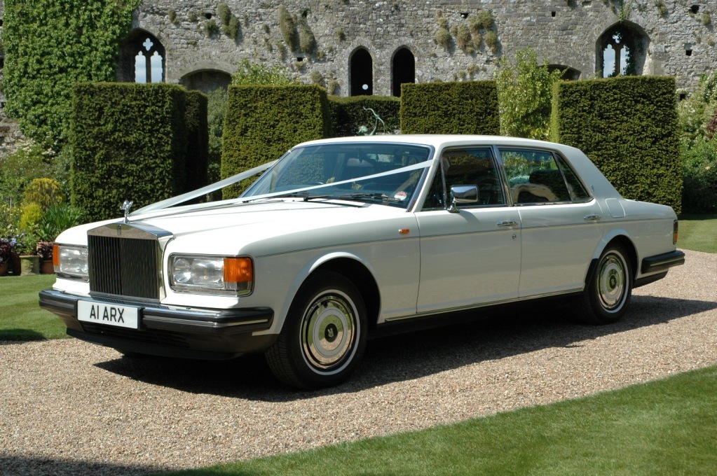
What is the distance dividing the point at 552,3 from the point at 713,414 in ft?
88.4

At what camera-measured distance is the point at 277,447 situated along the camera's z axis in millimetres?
4090

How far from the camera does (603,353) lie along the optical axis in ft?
19.8

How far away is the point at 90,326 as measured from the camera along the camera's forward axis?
5293 mm

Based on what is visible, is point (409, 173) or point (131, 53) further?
point (131, 53)

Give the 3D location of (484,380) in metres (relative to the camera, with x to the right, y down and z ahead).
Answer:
(0.82, 0.93, 5.32)

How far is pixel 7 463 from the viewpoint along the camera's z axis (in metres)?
3.90

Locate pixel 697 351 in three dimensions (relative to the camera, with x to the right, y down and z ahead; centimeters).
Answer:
(251, 84, 607)

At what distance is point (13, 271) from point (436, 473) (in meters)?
9.60

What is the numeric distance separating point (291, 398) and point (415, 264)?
1249mm

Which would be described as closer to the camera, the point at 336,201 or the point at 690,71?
the point at 336,201

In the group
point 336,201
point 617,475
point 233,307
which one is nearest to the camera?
point 617,475

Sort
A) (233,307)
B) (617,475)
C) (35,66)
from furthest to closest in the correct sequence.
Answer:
(35,66) > (233,307) > (617,475)

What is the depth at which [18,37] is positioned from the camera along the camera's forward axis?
27703mm

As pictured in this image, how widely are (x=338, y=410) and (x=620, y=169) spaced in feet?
45.8

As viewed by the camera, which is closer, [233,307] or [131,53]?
[233,307]

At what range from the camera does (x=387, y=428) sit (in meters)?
4.34

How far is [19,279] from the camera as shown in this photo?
1087cm

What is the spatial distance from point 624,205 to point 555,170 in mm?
854

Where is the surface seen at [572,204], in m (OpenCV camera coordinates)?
(1.79, -0.28, 6.86)

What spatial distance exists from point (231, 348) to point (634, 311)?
15.7 feet

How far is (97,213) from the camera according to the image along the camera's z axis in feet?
51.2

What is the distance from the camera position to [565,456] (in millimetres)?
3826
